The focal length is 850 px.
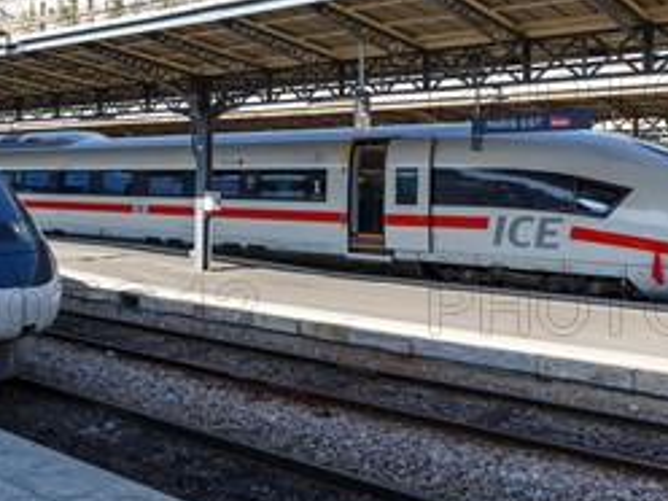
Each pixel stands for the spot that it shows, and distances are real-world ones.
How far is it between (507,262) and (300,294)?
13.1ft

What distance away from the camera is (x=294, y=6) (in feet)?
47.2

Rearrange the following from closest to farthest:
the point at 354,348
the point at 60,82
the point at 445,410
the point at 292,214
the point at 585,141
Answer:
the point at 445,410 < the point at 354,348 < the point at 585,141 < the point at 292,214 < the point at 60,82

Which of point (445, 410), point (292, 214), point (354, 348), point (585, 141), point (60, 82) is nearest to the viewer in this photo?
point (445, 410)

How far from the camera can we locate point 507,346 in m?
10.9

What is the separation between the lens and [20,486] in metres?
4.47

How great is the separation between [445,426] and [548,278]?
8.88 m

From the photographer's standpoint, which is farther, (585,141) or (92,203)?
(92,203)

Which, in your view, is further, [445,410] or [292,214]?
[292,214]

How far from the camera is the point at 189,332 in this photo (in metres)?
12.0

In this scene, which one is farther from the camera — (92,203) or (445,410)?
(92,203)

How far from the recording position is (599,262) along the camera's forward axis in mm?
15367

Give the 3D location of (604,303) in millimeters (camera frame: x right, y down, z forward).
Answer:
(4168, 772, 14926)

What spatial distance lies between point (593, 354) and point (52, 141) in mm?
17160

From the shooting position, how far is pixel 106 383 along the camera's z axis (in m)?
8.90

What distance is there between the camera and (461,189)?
1652cm

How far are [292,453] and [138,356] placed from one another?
3202 mm

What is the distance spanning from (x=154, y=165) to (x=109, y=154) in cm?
191

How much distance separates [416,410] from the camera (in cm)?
900

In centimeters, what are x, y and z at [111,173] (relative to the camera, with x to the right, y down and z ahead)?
(-594, -203, 2214)

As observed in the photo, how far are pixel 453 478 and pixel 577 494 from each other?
87 cm

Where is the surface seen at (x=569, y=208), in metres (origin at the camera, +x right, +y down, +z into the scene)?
(3.84, -0.76, 15.47)

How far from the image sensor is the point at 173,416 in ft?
26.4
